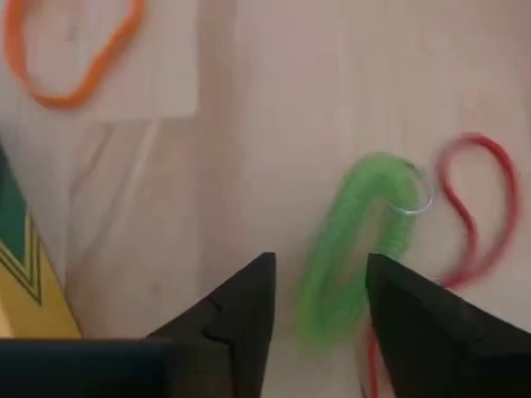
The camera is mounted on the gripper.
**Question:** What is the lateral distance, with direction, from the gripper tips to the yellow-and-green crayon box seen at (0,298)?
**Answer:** 3.5 inches left

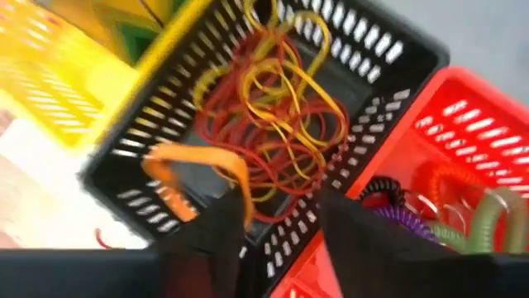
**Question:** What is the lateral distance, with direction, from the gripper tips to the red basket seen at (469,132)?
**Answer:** 3.8 inches right

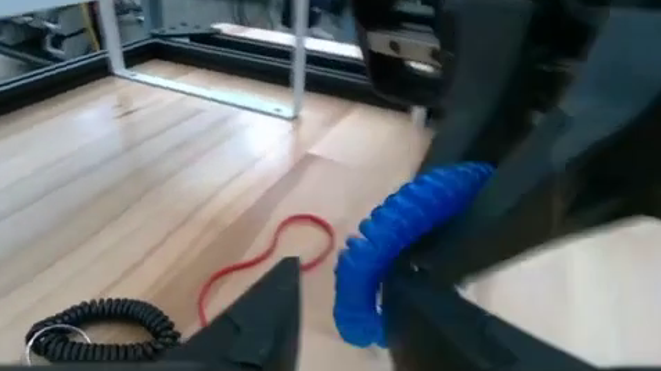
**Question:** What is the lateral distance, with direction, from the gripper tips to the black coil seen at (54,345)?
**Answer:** 4.2 inches left

